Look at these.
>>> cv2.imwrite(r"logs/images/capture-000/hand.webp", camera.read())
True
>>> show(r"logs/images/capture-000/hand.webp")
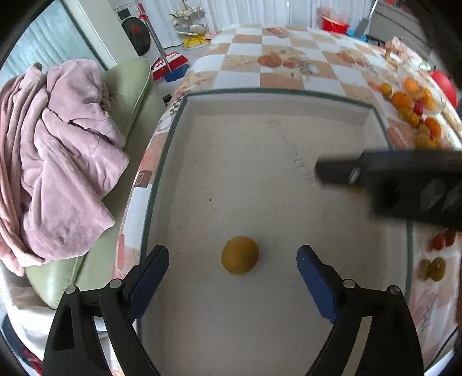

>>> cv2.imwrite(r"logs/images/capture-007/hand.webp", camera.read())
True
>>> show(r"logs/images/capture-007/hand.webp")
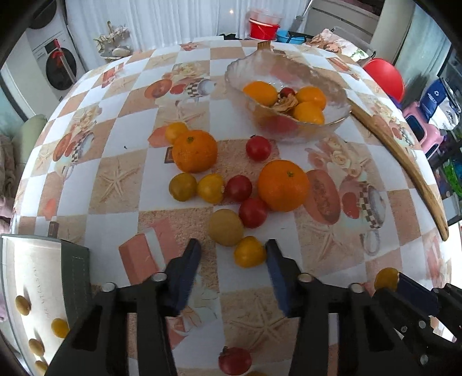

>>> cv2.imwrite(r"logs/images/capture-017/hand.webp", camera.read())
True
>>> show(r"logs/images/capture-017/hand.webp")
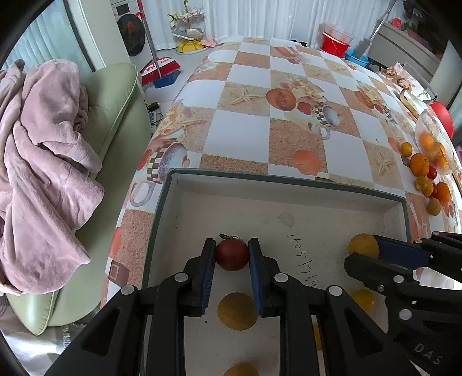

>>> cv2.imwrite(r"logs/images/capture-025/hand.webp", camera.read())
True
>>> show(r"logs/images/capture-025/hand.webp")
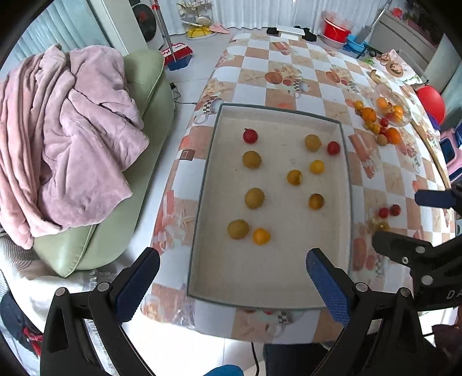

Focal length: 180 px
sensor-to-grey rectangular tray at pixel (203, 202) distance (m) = 0.233
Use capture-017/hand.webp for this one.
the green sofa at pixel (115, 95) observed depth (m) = 0.404
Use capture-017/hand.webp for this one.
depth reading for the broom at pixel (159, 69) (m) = 0.961
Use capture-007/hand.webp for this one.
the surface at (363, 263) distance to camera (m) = 0.119
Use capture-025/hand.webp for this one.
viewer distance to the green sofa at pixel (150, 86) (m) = 0.554
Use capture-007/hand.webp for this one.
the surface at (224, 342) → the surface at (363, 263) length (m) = 0.133
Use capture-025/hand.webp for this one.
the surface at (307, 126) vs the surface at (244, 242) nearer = surface at (244, 242)
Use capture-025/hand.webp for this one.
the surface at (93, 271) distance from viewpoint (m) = 0.468
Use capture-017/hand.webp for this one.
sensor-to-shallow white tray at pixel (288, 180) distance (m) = 0.116
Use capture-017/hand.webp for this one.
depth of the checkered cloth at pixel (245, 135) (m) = 0.175
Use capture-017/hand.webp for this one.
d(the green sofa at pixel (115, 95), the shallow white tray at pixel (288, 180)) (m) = 0.589
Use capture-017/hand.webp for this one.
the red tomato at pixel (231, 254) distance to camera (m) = 0.109
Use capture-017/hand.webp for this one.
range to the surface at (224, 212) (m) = 0.139
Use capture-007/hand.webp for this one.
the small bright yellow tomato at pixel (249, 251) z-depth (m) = 0.109
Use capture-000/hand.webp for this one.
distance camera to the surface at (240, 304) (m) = 0.120
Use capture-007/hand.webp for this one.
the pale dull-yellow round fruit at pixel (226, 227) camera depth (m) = 0.113
